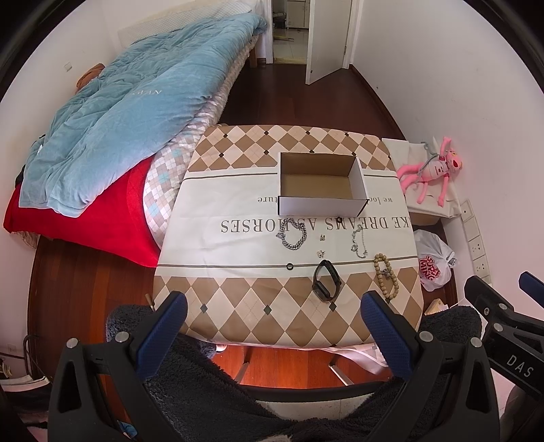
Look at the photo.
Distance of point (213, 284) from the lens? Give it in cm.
38.2 cm from the camera.

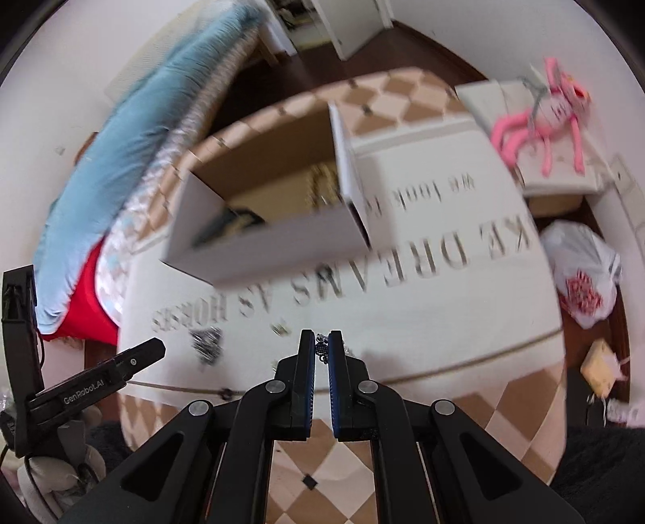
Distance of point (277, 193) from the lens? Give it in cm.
26.4 cm from the camera.

